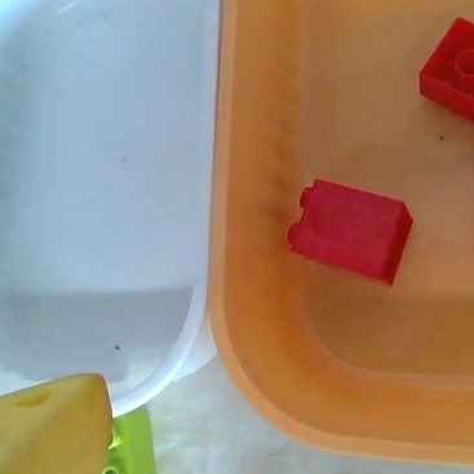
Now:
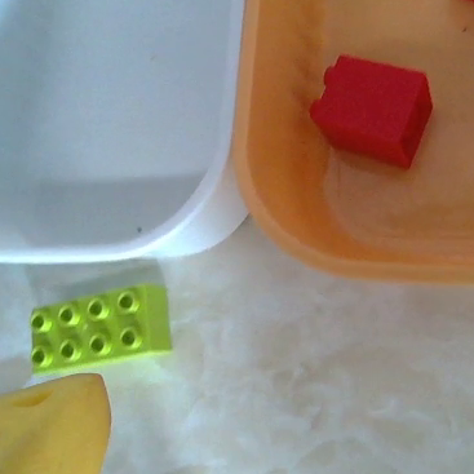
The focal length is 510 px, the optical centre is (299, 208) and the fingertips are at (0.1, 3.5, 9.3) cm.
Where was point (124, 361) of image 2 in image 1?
out of view
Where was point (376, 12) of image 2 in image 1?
[351, 116]
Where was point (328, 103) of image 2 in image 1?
[307, 228]
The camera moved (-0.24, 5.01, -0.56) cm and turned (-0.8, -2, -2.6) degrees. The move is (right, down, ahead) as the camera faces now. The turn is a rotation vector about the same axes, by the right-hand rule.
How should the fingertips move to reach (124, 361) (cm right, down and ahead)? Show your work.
Same point in image 1: out of view, so can't triangulate
Depth ≈ 24.5 cm
Right of the camera = (x − centre x) × depth / focal length = (124 − 299) × 24.5 / 510 = -8.4 cm
Down from the camera = (y − centre y) × depth / focal length = (361 − 208) × 24.5 / 510 = 7.3 cm
From the fingertips = (right, down, depth) − fingertips = (-8.4, 7.3, 24.5) − (0.1, 3.5, 9.3) = (-8.5, 3.8, 15.2) cm
Between the fingers? no
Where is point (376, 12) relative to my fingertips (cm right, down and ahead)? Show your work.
Same point in image 1: (351, 116)
Lens distortion: small
Corrected for the turn = (351, 116) rotated by (0.8, 2, 2.6) degrees = (374, 111)
Shift in y = 111 − 12 = 99 px
Pixels from centre = 111 − 208 = -97 px
Depth = (focal length × move down − pixels from centre × move ahead) / shift = (510 × 5.01 − (-97) × (-0.56)) / 99 = (2555.1 − 54.32) / 99 = 2500.78 / 99 = 25.3 cm
Right of the camera = (x − centre x) × depth / focal length = (376 − 299) × 25.3 / 510 = 3.8 cm
Down from the camera = (y − centre y) × depth / focal length = (12 − 208) × 25.3 / 510 = -9.7 cm
From the fingertips = (right, down, depth) − fingertips = (3.8, -9.7, 25.3) − (0.1, 3.5, 9.3) = (3.7, -13.2, 16.0) cm
Between the fingers? no
